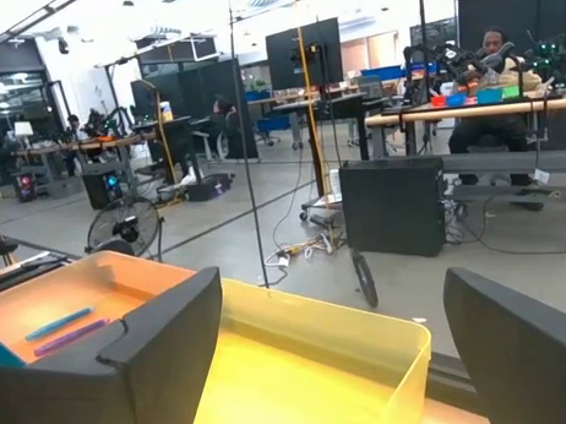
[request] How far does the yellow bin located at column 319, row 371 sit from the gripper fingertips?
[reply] The yellow bin located at column 319, row 371 is located 288 mm from the end effector's fingertips.
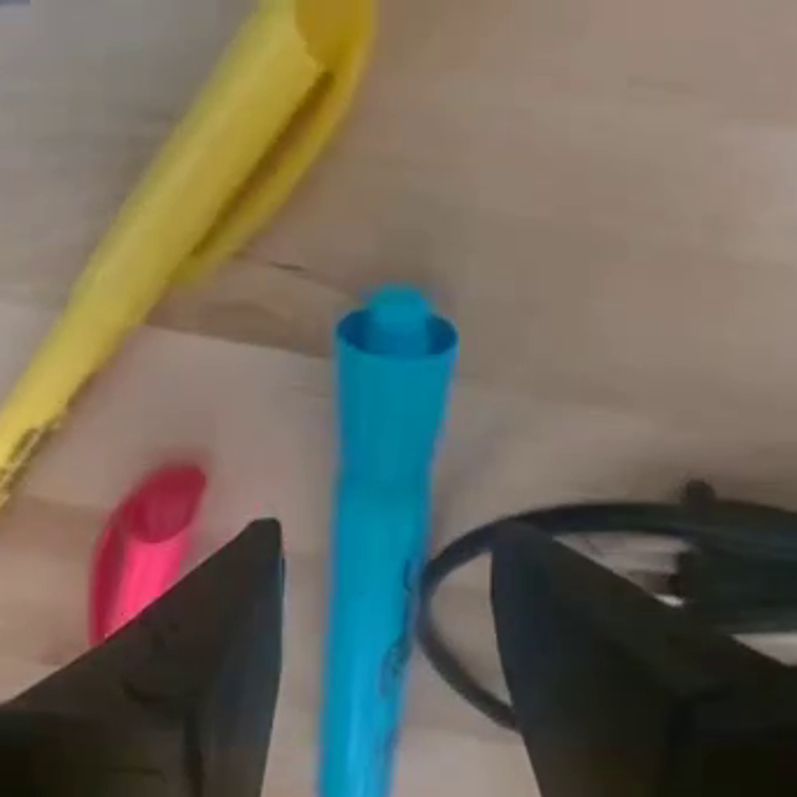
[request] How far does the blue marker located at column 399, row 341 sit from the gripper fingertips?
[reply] The blue marker located at column 399, row 341 is located 30 mm from the end effector's fingertips.
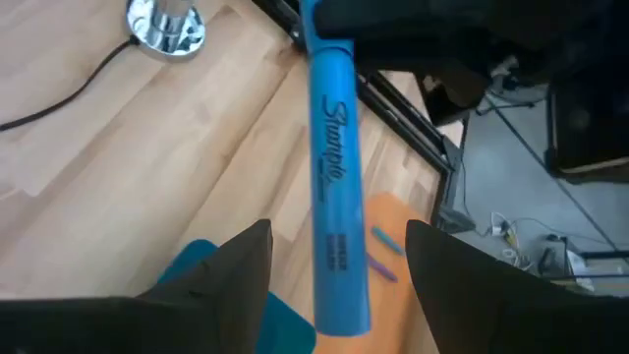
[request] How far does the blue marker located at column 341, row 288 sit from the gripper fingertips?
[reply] The blue marker located at column 341, row 288 is located 19 mm from the end effector's fingertips.
